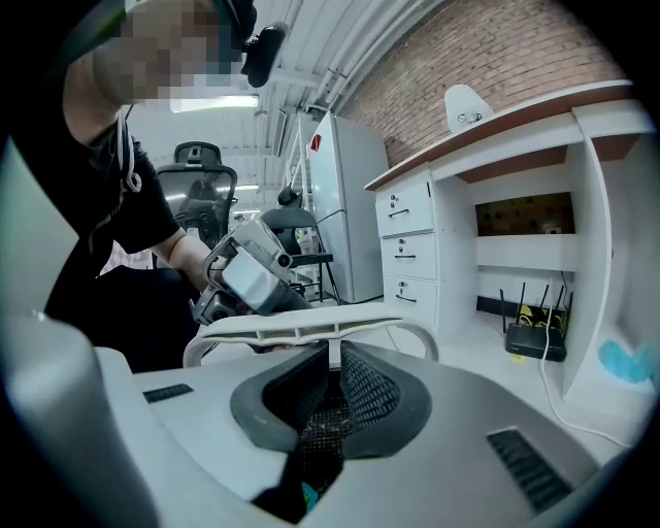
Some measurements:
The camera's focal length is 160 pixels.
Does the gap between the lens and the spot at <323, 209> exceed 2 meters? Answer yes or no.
No.
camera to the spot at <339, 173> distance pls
About 1.007 meters.
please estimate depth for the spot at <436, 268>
About 0.525 meters.
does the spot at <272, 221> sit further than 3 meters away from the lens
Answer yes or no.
No.
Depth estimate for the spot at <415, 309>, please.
About 0.639 meters.
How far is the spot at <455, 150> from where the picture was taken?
About 0.368 meters.
